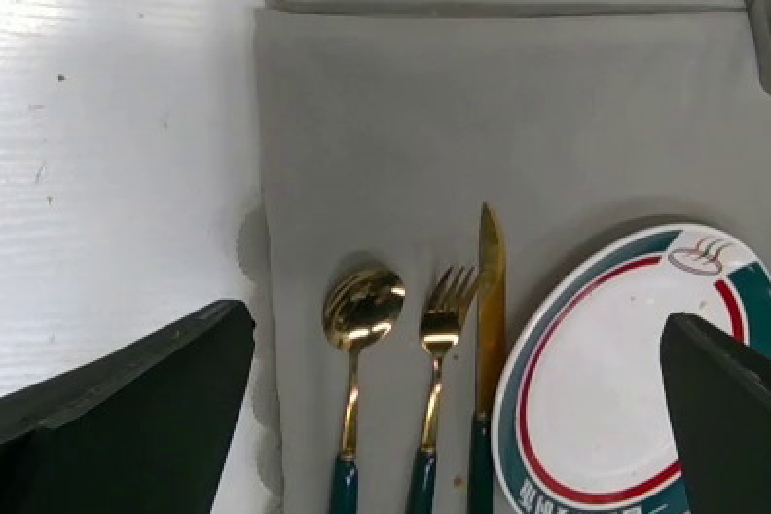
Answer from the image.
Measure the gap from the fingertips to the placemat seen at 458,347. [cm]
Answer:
24.9 cm
